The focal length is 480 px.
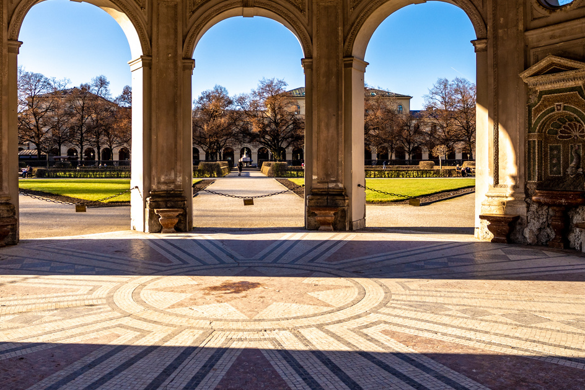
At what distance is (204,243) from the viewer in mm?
11189

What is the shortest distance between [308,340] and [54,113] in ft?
186

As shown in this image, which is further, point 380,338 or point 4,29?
point 4,29

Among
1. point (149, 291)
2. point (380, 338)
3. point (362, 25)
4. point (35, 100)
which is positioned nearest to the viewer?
point (380, 338)

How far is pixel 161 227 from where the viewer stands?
12694 millimetres

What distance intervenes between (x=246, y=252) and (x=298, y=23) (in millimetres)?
6759

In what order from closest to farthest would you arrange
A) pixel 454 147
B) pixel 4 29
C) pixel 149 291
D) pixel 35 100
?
pixel 149 291, pixel 4 29, pixel 35 100, pixel 454 147

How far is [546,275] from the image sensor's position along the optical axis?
8.44 meters

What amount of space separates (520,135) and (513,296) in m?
5.58

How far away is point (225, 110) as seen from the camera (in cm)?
6753

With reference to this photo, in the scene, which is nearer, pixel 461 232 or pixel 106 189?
pixel 461 232

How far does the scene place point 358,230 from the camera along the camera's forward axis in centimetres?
1344

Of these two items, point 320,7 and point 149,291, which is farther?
point 320,7

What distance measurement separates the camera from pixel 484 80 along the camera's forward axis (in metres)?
11.9

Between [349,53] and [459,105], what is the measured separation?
53.6 m

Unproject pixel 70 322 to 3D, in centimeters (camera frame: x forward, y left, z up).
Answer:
(568, 265, -150)

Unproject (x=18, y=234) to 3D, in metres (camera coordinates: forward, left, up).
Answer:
(10.83, 6.36, -0.91)

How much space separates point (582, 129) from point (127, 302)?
9677 mm

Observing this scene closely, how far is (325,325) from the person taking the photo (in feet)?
19.2

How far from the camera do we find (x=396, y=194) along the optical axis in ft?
78.9

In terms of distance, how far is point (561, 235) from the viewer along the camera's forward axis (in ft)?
36.0

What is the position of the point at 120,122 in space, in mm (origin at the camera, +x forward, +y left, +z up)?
(58114, 21488, 9073)

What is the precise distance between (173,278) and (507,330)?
4.86 m
